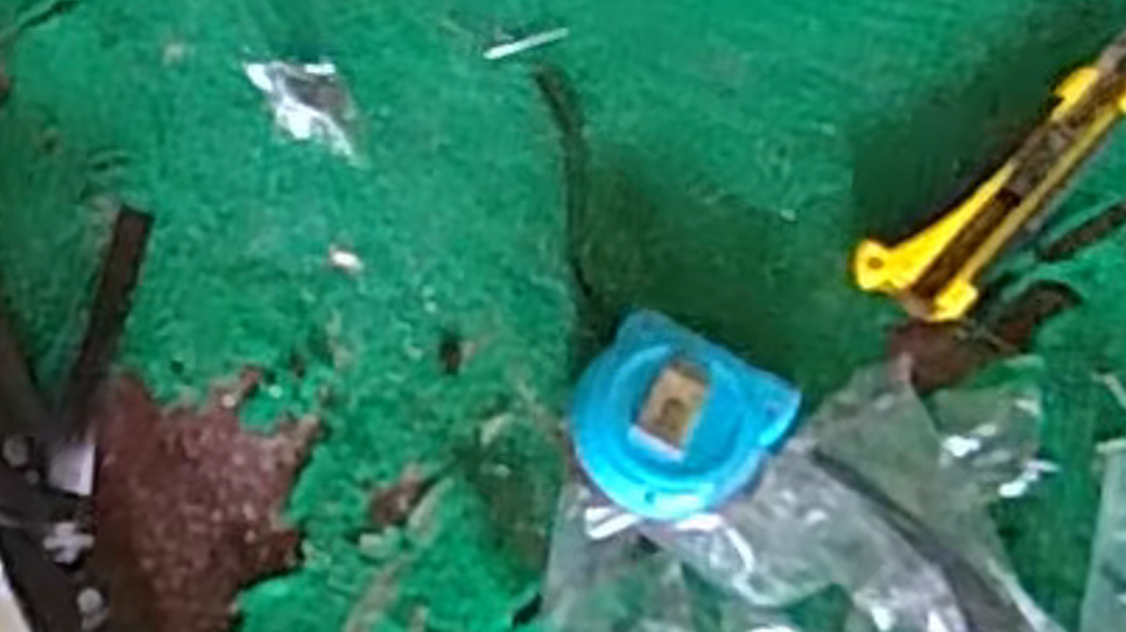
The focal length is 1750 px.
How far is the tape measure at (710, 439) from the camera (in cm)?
63.4
